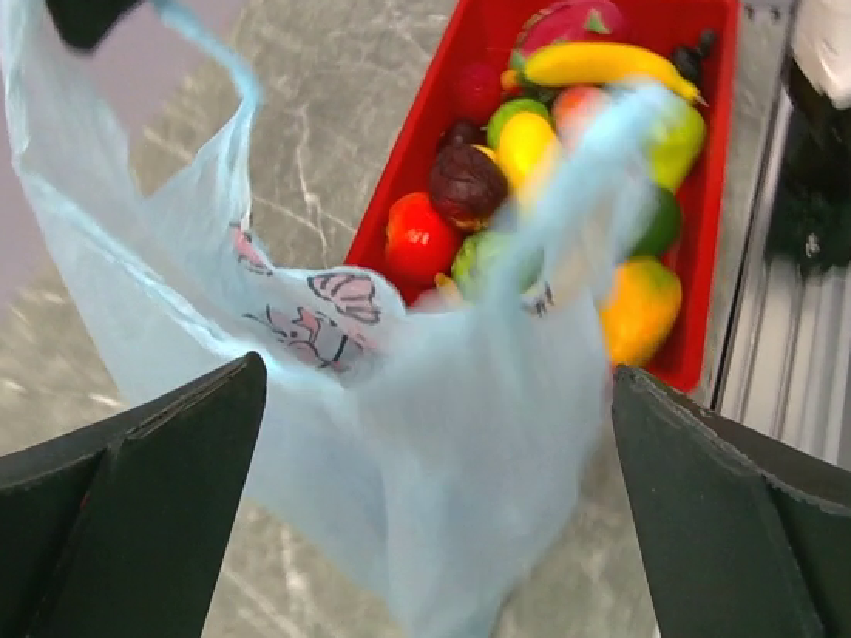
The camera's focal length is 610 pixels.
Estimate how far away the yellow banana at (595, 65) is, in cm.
58.6
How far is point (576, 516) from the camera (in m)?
0.46
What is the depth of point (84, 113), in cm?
30.3
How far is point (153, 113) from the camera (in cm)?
76.2
